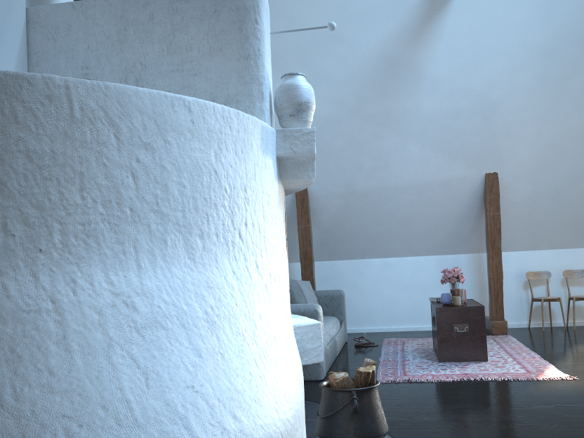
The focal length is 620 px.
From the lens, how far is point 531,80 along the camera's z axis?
6446 mm

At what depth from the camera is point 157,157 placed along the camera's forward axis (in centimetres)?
216

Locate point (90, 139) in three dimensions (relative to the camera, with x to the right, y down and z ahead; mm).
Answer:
(-648, -255, 2003)

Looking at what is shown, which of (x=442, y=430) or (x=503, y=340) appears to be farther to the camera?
(x=503, y=340)

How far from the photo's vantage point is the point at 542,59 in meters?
6.30

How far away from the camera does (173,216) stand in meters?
2.18

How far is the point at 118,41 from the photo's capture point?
304 cm

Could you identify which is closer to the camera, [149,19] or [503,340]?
[149,19]

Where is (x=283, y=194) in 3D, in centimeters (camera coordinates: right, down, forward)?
(-4, -13, 323)

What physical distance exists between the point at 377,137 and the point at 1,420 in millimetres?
5867

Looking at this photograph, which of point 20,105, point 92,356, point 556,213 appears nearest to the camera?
point 92,356

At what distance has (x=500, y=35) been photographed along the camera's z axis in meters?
6.20

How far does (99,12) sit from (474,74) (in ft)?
14.6

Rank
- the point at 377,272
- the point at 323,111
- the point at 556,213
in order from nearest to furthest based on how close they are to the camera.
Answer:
the point at 323,111, the point at 556,213, the point at 377,272

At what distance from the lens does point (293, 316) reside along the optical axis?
3515 mm

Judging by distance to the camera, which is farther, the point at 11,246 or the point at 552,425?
the point at 552,425

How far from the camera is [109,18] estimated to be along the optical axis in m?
3.06

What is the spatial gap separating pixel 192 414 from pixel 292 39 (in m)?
5.23

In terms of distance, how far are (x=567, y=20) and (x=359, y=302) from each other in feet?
13.3

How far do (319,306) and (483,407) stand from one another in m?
1.62

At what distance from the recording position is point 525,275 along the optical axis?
777 cm

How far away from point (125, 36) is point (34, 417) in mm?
2004

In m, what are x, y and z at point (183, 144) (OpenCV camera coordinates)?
(-0.39, -0.27, 2.24)
